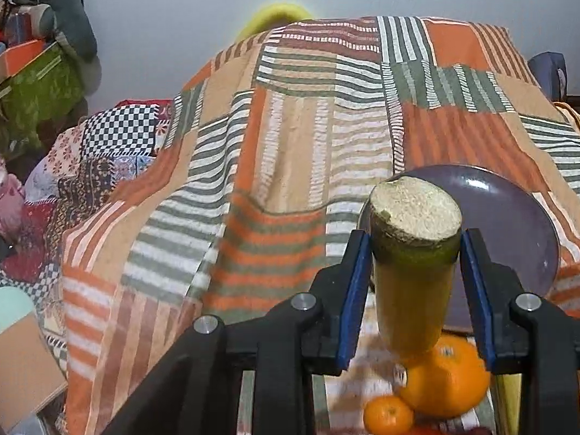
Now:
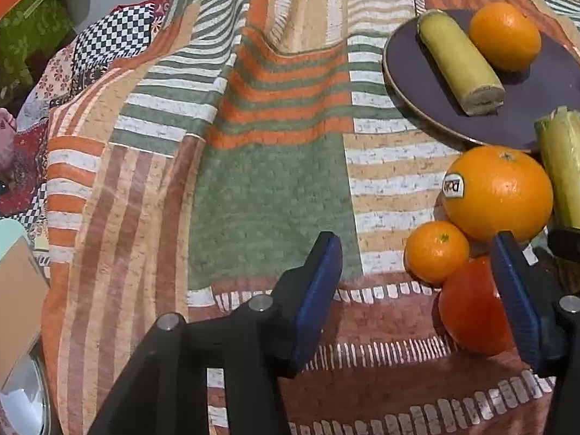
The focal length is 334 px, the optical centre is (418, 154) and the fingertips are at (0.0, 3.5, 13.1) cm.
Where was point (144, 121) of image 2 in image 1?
[149, 271]
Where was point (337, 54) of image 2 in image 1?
[316, 222]
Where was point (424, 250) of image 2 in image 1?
[376, 419]
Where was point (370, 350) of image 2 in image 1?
out of view
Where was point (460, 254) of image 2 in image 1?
[405, 424]
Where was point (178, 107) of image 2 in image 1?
[178, 262]
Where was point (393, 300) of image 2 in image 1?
out of view
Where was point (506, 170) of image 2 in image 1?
[443, 367]
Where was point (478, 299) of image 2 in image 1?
out of view
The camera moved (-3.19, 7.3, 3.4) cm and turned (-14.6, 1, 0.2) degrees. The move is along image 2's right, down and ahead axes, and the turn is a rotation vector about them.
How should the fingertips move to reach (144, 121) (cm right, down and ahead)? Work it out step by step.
In image 1: (149, 271)
Lens distortion: too large to triangulate
Depth by eye ~ 18.8 cm
Right of the camera ~ -20.6 cm
Down from the camera ~ -2.4 cm
Offset = (right, down, depth) - fingertips = (-20.6, -2.4, 18.8) - (0.0, 3.5, 13.1) = (-20.6, -5.9, 5.7) cm
Is that point where the fingertips would close? no
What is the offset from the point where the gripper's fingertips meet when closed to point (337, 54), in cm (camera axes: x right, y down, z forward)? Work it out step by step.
In image 1: (316, 222)
Lens distortion: too large to triangulate
Depth by eye ~ 27.5 cm
Right of the camera ~ -7.1 cm
Down from the camera ~ -8.7 cm
Offset = (right, down, depth) - fingertips = (-7.1, -8.7, 27.5) - (0.0, 3.5, 13.1) = (-7.1, -12.2, 14.4) cm
Is that point where the fingertips would close? no
